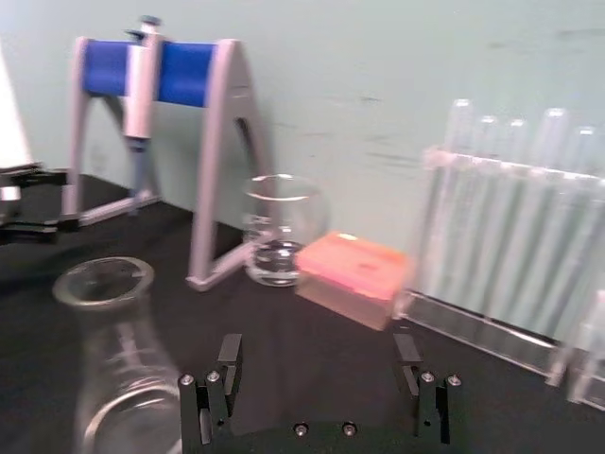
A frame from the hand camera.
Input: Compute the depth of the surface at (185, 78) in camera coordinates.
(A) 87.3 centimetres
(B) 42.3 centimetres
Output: B
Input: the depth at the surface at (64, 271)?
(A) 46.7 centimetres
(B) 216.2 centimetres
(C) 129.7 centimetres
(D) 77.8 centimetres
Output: A
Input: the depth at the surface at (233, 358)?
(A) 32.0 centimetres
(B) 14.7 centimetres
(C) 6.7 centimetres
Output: B
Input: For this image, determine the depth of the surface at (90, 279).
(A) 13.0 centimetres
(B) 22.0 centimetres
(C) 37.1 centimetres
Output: B
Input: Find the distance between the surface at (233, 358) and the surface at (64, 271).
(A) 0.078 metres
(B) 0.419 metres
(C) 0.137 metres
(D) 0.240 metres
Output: B
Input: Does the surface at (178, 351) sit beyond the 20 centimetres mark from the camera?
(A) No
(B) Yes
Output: B
